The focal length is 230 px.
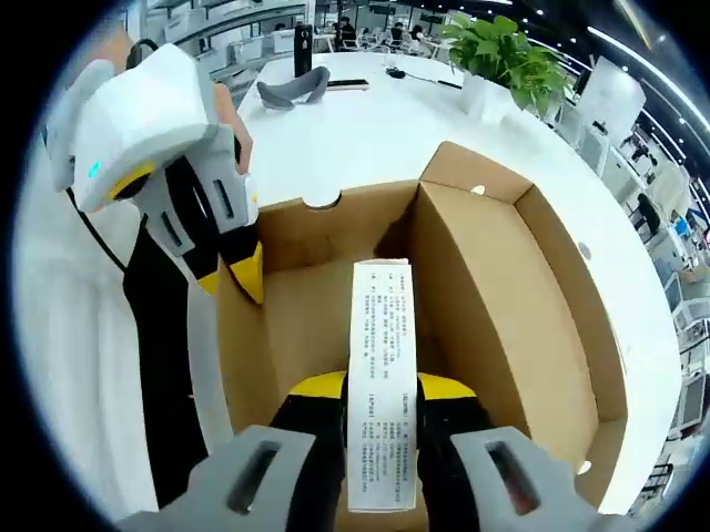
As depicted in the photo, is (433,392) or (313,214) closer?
(433,392)

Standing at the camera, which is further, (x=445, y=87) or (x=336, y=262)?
(x=445, y=87)

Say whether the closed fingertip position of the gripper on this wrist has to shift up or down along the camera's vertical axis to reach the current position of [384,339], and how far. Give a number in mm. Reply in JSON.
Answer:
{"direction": "up", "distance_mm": 26}

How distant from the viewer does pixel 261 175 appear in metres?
0.29

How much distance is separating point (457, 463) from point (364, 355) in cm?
5.8

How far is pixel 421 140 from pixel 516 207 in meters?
0.23

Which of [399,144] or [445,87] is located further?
[445,87]

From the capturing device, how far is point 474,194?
200 mm

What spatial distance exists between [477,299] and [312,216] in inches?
5.01

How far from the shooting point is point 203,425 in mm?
139

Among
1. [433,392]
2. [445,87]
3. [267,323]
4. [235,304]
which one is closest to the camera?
[433,392]

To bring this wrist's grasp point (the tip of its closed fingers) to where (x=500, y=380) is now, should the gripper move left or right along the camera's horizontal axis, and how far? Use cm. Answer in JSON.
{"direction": "right", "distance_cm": 6.5}

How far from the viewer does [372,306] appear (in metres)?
0.10

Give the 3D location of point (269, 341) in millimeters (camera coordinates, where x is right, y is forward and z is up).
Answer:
(-92, 185, -62)

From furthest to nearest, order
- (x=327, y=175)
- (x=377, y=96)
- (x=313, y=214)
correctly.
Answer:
(x=377, y=96) > (x=327, y=175) > (x=313, y=214)

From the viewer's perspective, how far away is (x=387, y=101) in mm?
469

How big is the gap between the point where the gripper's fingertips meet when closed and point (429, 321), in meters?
0.08

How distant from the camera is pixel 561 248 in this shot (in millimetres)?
189

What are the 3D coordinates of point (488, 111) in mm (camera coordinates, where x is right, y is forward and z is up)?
(303, 457, 424)

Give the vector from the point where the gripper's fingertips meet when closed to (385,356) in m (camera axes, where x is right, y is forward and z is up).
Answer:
(-0.006, -0.035, 0.020)

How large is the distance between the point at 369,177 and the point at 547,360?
0.967ft

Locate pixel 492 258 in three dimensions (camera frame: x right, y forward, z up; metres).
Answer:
(0.086, 0.156, 0.009)

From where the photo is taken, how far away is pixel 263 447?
0.161 feet

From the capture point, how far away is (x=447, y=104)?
517mm

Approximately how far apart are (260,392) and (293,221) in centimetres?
12.9

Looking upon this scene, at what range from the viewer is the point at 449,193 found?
0.18 meters

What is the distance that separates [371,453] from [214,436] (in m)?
0.18
